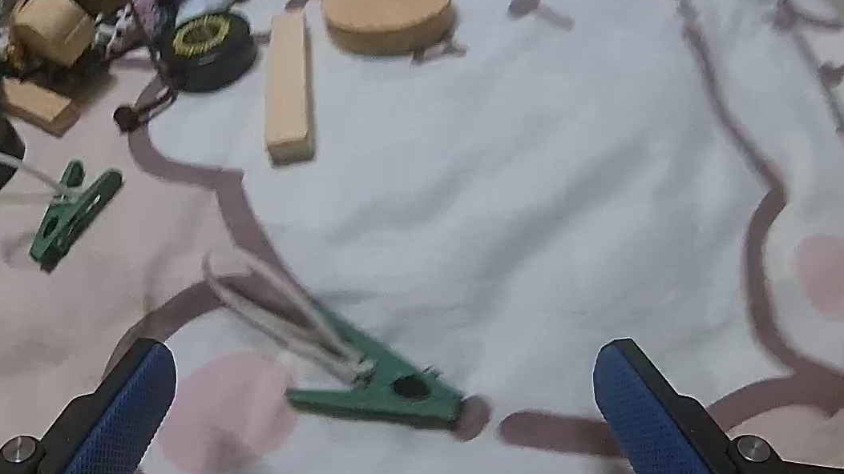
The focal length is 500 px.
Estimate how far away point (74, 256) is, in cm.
17.1
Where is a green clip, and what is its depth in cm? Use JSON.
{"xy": [69, 218], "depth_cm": 17.2}
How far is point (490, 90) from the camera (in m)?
0.204
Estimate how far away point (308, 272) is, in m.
0.163
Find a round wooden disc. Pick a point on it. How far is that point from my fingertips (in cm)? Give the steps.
Where the fingertips would meet: pixel (391, 336), depth ≈ 12.9 cm
Round wooden disc: pixel (372, 17), depth ≈ 22.3 cm
Forward = object depth - fingertip depth = 22.3 - 12.9 = 9.4 cm
Right of the fingertips ≈ -0.8 cm
Down from the fingertips ≈ -12.3 cm
Distance = √(forward² + right² + down²) = √(9.4² + (-0.8)² + (-12.3)²) = 15.5 cm
